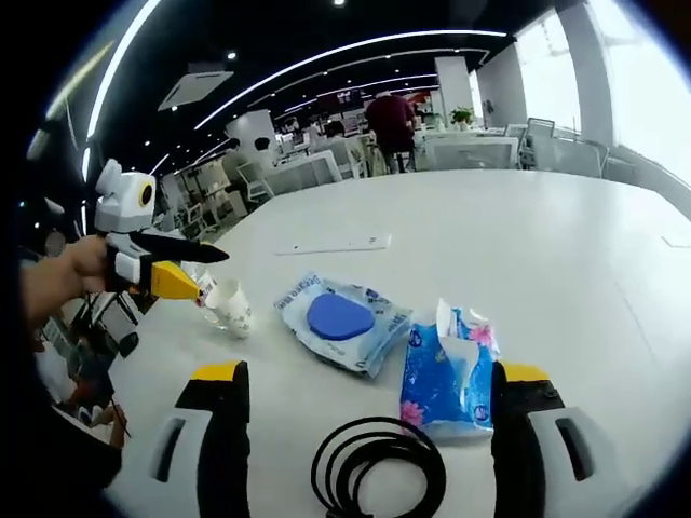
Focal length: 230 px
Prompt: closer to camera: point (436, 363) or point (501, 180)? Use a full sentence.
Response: Between point (436, 363) and point (501, 180), the one that comes first in depth is point (436, 363).

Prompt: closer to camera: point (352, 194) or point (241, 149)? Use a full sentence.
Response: Between point (352, 194) and point (241, 149), the one that comes first in depth is point (352, 194).

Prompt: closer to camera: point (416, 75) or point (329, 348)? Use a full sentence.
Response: Between point (416, 75) and point (329, 348), the one that comes first in depth is point (329, 348).

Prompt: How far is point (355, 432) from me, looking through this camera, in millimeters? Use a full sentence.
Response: The z-distance from the camera to point (355, 432) is 200 millimetres.

